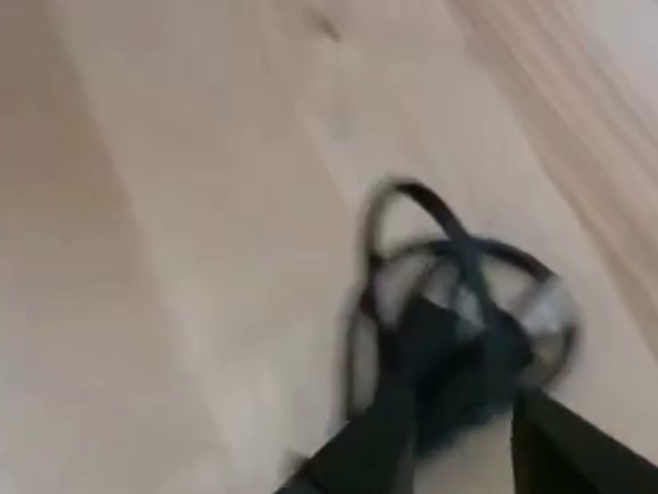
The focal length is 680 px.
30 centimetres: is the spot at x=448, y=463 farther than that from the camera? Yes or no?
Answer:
No.
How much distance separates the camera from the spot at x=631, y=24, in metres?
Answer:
0.205 metres.
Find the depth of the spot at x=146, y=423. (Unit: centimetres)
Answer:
17.1 centimetres.
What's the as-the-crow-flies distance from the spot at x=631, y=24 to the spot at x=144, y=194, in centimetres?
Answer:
15.4 centimetres.
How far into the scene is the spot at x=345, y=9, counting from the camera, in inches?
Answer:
8.8 inches.
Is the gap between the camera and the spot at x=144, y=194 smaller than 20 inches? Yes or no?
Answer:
Yes.
